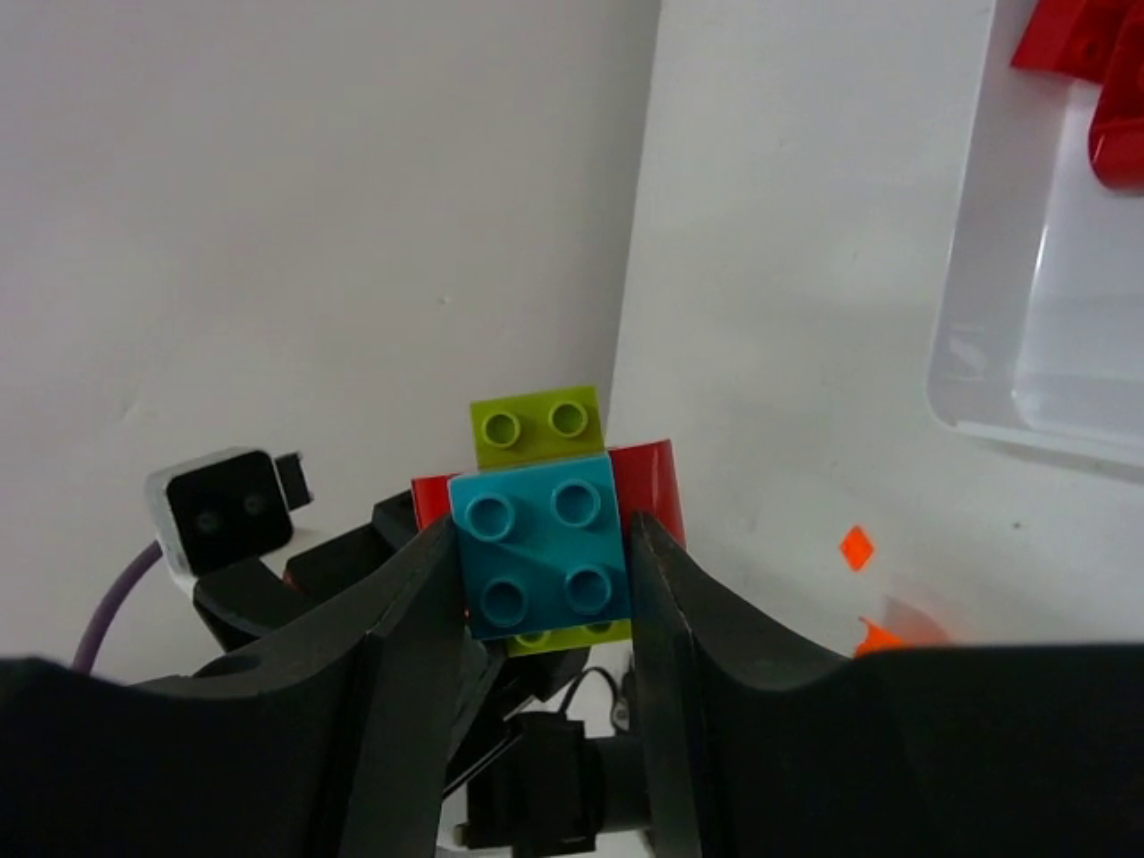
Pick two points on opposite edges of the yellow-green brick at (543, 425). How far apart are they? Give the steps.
Real size ≈ 2.9 cm
Opposite edges: (475, 436), (598, 418)
Size in the image = sqrt((598 - 475)^2 + (436 - 418)^2) = 124 px
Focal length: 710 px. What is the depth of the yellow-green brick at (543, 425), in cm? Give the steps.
Distance from the camera = focal length * real size / size in the image = 710 * 2.9 / 124 = 16.6 cm
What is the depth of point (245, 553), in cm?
27.8
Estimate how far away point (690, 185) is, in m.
0.558
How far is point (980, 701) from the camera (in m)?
0.032
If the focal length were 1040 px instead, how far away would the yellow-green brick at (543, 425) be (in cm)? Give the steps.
Distance from the camera = focal length * real size / size in the image = 1040 * 2.9 / 124 = 24.3 cm
